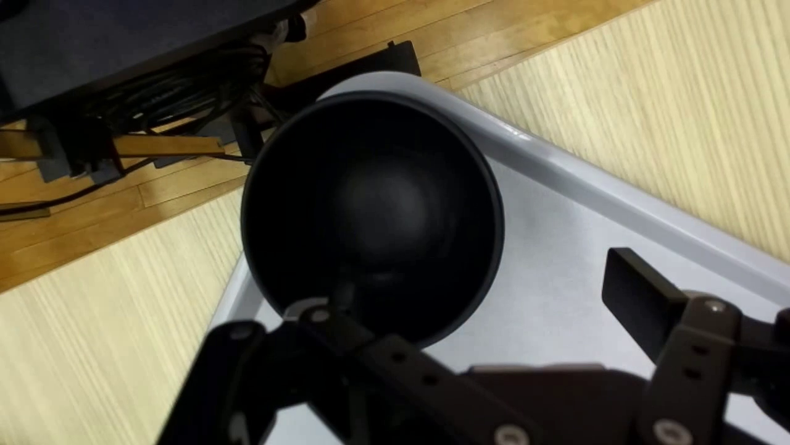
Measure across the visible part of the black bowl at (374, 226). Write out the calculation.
Physical size ≈ 12.0 cm
Opposite edges: (246, 183), (502, 242)
Size in the image = √((502 − 246)² + (242 − 183)²) = 263 px
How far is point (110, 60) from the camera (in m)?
0.22
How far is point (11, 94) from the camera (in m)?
0.23
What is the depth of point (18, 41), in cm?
22.8
